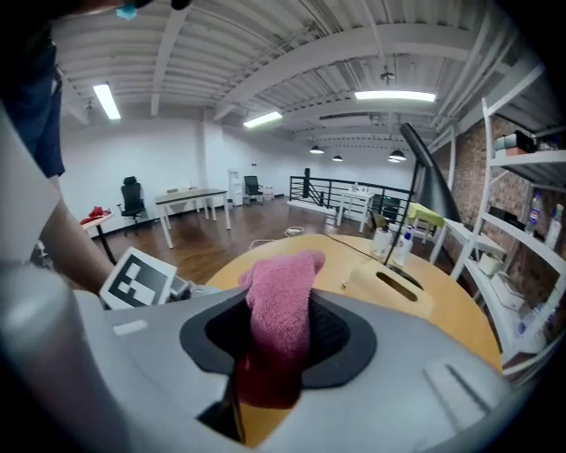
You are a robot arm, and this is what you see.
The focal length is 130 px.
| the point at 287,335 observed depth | 0.07 m. |
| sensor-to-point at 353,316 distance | 0.06 m. |
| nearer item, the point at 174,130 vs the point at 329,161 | The point at 174,130. |
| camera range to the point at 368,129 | 3.15 m. |
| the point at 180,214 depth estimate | 3.11 m. |
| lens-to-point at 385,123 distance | 2.52 m. |
